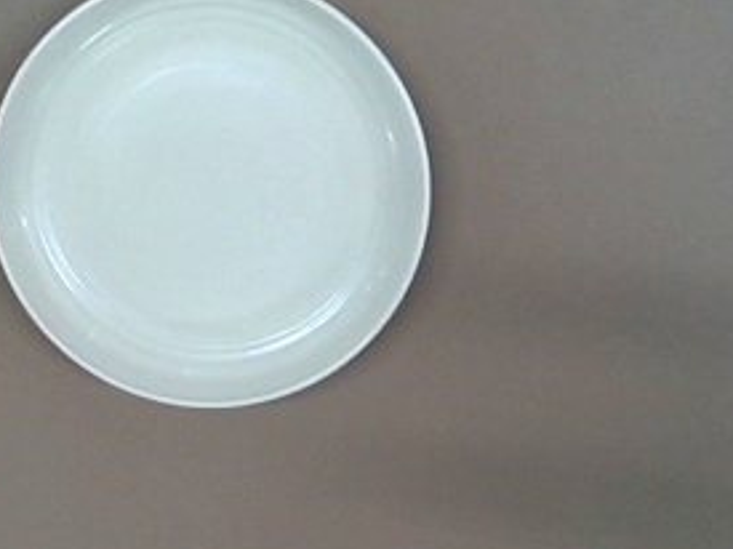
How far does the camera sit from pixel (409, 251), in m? 0.48 m, roughly.
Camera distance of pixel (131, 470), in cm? It's about 52 cm away.
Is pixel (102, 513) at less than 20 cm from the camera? no
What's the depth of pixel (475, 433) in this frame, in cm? Around 52 cm.
